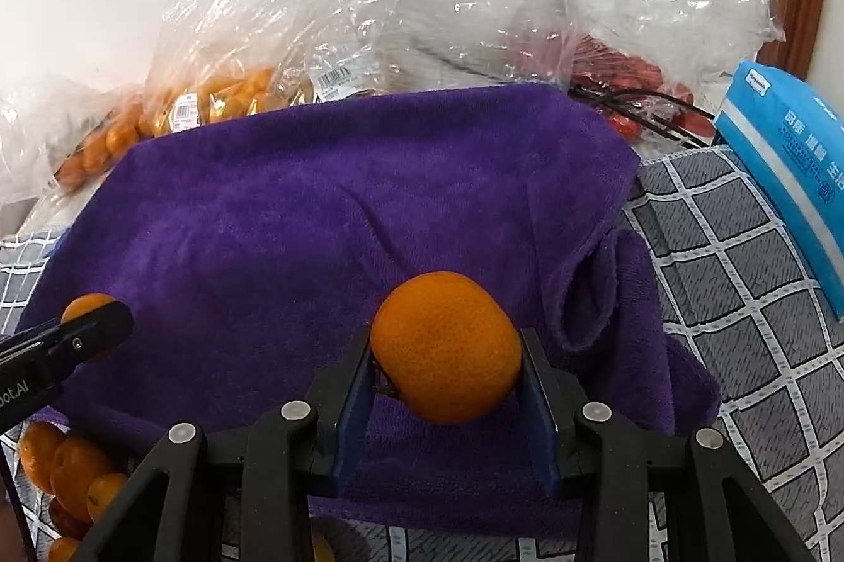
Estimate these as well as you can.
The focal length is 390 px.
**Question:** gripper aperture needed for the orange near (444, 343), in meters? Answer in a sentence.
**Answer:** The physical width of the orange near (444, 343) comes out to 0.035 m.

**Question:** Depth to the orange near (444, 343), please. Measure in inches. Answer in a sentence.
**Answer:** The camera sees the orange near (444, 343) at a depth of 3.7 in.

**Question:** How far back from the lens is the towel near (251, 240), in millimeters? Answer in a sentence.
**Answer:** The estimated depth of the towel near (251, 240) from the camera is 194 mm.

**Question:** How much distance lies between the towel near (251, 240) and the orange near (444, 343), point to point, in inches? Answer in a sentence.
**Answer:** The towel near (251, 240) and the orange near (444, 343) are 5.9 in apart.

